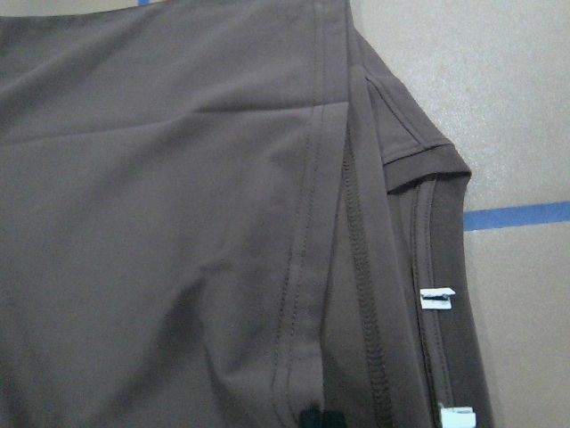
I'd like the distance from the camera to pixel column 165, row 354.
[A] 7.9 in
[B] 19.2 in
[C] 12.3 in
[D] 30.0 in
[A] 7.9 in
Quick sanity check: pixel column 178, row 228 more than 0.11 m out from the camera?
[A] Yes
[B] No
[A] Yes
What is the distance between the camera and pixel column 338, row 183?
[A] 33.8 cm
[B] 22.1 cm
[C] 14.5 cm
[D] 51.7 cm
[B] 22.1 cm
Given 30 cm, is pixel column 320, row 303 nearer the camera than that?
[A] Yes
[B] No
[A] Yes
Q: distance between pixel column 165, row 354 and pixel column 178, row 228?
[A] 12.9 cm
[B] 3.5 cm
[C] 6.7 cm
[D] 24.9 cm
[C] 6.7 cm
